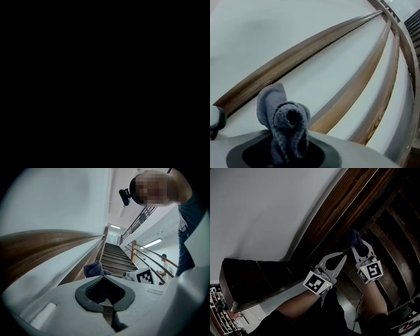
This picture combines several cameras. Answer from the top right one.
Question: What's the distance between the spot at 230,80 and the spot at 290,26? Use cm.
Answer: 36.1 centimeters

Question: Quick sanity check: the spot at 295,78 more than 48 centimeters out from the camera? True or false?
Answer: false

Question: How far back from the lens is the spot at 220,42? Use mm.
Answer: 205 millimeters

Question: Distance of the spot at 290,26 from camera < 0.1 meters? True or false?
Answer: false

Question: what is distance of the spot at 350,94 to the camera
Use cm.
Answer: 26.5 centimeters

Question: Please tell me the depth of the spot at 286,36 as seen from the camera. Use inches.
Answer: 12.7 inches

